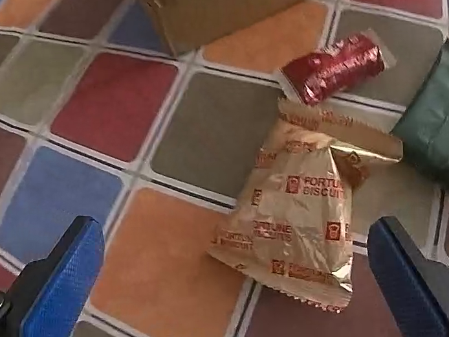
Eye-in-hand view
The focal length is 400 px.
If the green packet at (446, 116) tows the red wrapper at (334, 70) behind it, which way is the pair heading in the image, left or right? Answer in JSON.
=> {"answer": "right"}
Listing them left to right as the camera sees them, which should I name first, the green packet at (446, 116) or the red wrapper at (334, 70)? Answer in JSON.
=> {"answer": "the red wrapper"}
